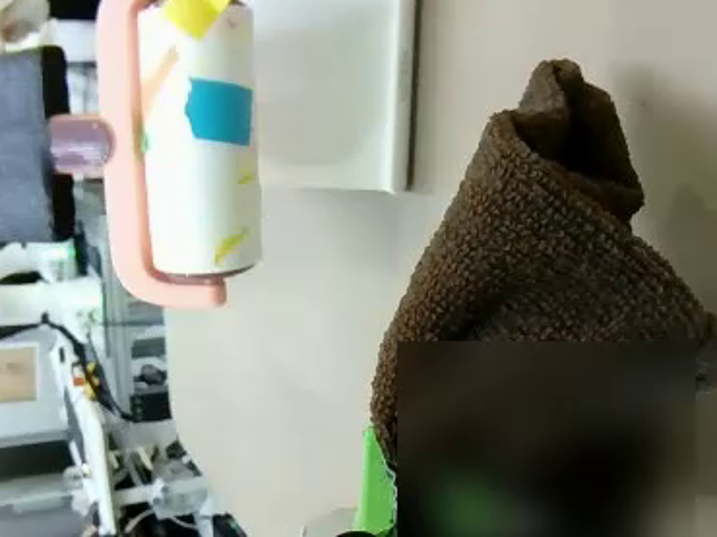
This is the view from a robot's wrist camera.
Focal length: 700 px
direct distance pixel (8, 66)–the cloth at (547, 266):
25.2 cm
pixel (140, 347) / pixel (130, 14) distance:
186.1 cm
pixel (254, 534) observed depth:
57.3 cm
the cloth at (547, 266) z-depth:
11.5 cm
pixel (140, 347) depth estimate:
200.6 cm
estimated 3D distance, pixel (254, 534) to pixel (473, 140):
42.6 cm
